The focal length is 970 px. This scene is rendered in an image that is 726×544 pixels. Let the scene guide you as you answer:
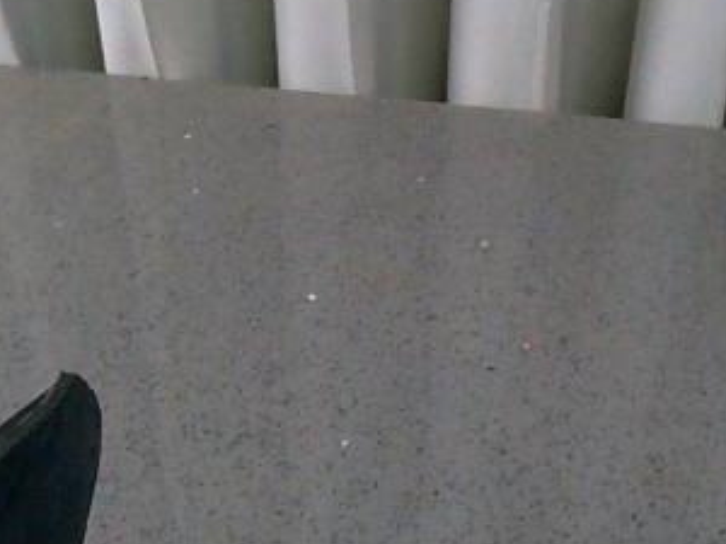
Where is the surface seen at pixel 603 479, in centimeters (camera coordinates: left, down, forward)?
(-10.0, 8.6, 40.4)

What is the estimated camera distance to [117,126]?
673 millimetres

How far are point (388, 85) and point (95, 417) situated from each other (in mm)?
649

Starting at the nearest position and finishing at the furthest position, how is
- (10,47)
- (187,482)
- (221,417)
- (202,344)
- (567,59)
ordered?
(187,482)
(221,417)
(202,344)
(567,59)
(10,47)

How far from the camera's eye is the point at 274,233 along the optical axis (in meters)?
0.560

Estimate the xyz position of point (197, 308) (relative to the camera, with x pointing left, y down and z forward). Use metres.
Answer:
(0.085, 0.018, 0.501)

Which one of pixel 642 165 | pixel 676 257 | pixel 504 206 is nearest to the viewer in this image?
pixel 676 257

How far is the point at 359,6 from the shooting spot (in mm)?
669

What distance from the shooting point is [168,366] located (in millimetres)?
463

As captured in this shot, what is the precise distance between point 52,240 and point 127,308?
8.7cm

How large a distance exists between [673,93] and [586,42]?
0.071 metres

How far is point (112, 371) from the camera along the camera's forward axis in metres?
0.462

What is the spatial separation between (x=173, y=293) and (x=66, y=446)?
1.391ft

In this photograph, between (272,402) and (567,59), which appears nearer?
(272,402)

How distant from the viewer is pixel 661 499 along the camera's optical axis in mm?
394

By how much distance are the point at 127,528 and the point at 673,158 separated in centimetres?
43.0

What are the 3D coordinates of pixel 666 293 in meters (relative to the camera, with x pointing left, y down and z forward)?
(-0.161, 0.011, 0.510)

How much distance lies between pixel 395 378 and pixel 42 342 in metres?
0.174

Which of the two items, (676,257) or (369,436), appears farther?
(676,257)

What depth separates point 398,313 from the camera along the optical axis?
49.8 centimetres

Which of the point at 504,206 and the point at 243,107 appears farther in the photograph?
the point at 243,107

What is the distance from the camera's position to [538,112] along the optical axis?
0.694 meters

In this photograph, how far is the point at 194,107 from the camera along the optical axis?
70.0 centimetres
